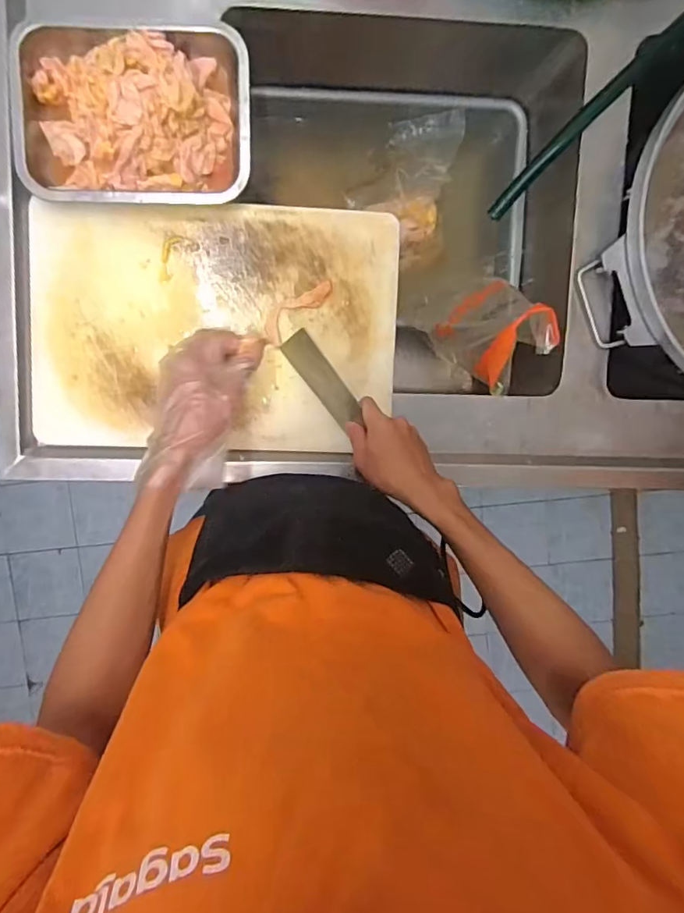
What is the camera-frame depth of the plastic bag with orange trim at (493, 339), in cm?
70.6
